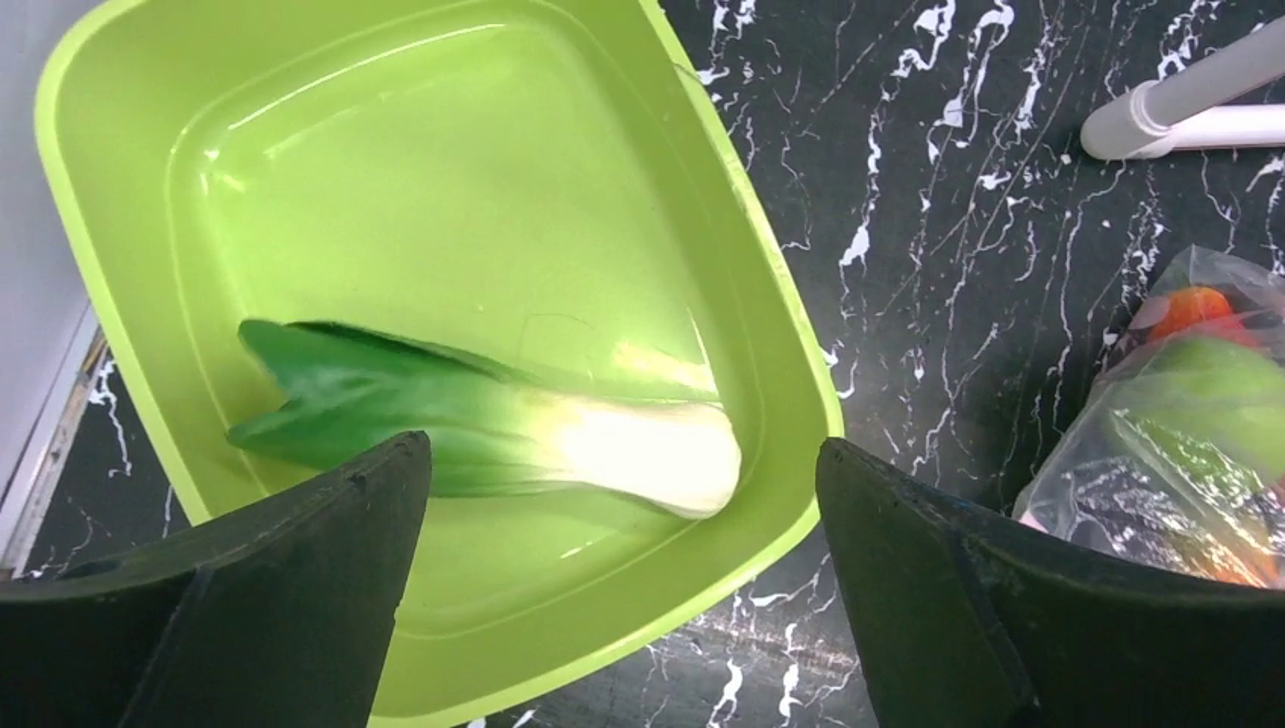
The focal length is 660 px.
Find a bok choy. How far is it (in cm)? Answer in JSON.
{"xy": [528, 439], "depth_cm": 31.3}
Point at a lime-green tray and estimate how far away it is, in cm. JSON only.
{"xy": [443, 173], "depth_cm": 36.8}
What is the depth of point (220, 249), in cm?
34.7
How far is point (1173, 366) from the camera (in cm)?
30.4
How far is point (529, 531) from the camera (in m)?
0.359
